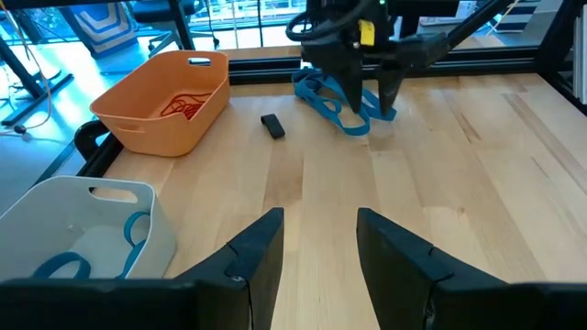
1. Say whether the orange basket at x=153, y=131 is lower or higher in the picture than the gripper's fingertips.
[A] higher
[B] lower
[A] higher
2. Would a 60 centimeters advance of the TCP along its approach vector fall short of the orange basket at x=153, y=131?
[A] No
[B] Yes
[A] No
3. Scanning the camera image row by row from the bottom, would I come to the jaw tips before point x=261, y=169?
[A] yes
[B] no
[A] yes
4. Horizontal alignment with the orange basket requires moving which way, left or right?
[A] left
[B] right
[A] left
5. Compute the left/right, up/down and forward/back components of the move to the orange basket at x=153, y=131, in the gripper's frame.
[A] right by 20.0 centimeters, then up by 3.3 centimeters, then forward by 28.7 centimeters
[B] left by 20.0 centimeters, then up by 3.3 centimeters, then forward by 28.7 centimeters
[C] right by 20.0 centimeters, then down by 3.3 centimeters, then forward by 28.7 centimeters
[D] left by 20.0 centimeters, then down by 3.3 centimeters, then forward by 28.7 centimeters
[D] left by 20.0 centimeters, then down by 3.3 centimeters, then forward by 28.7 centimeters
